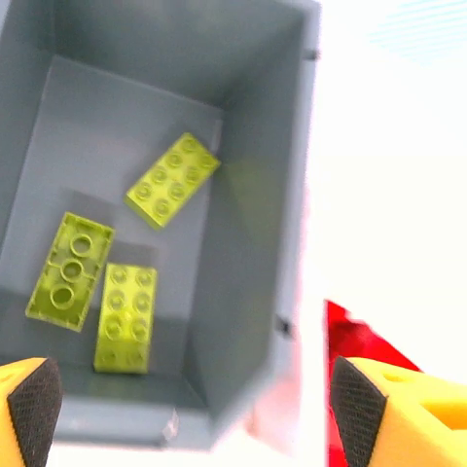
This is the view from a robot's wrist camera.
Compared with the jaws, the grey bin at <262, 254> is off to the right.
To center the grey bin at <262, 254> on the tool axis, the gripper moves 0.034 m to the right and 0.020 m down.
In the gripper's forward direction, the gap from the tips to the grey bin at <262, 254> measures 0.099 m.
